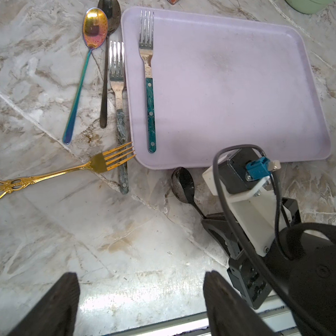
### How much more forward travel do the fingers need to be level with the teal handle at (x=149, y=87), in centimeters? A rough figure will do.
26 cm

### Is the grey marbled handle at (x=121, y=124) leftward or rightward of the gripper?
left

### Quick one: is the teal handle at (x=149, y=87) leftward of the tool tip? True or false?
false

